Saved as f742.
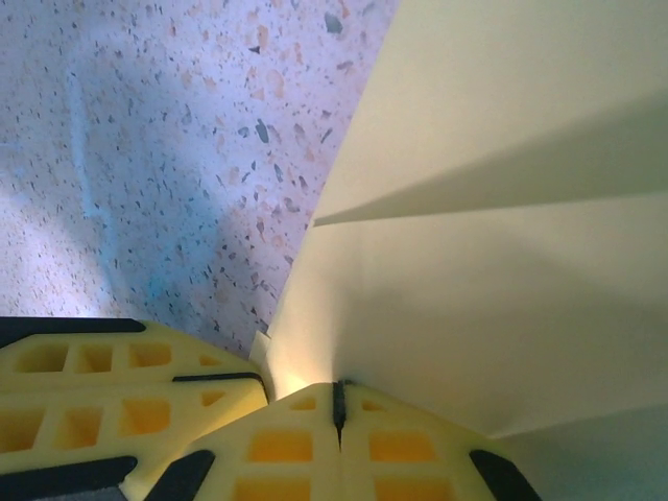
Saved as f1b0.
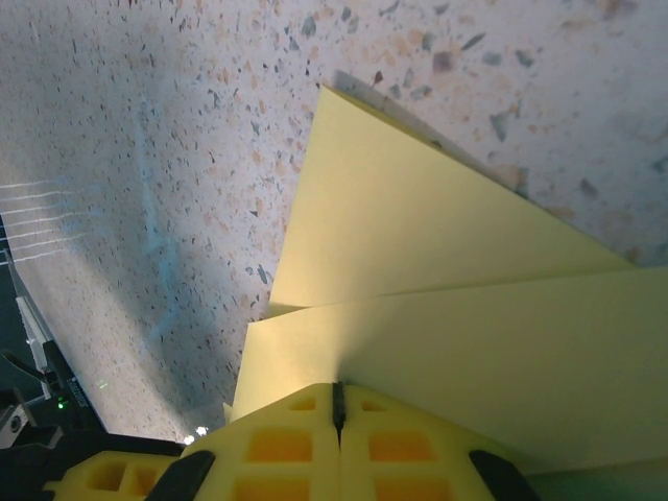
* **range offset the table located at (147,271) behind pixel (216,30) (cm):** 7
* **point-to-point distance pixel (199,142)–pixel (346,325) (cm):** 7
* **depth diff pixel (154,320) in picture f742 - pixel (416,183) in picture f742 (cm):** 8
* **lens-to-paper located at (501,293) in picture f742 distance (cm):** 6
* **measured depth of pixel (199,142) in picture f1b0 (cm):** 11
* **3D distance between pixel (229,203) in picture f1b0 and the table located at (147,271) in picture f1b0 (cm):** 8
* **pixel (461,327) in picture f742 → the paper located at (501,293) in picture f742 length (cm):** 1
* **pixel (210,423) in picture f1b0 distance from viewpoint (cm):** 16
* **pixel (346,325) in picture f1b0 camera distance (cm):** 9
